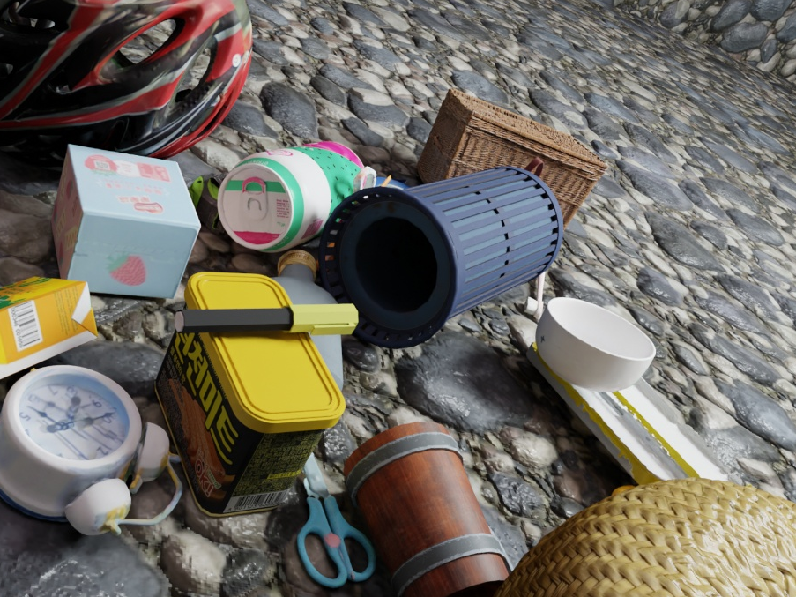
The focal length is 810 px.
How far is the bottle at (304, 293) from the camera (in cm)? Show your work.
Endpoints: (277, 263), (343, 374)
Real size: about 10.6 cm
Apparent size = sqrt((343 - 277)^2 + (374 - 263)^2) = 129 px
Distance from the camera = focal length * real size / apparent size = 810 * 10.6 / 129 = 66.6 cm
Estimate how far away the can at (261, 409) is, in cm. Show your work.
Endpoints: (237, 272), (237, 515)
Real size: about 16.1 cm
Apparent size = 515 - 272 = 243 px
Distance from the camera = focal length * real size / apparent size = 810 * 16.1 / 243 = 53.7 cm
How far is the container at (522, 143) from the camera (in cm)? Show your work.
Endpoints: (431, 131), (588, 194)
Real size: about 20.7 cm
Apparent size = sqrt((588 - 431)^2 + (194 - 131)^2) = 169 px
Distance from the camera = focal length * real size / apparent size = 810 * 20.7 / 169 = 99.2 cm
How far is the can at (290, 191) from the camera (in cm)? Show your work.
Endpoints: (217, 191), (354, 191)
Real size: about 12.8 cm
Apparent size = 354 - 217 = 137 px
Distance from the camera = focal length * real size / apparent size = 810 * 12.8 / 137 = 75.7 cm
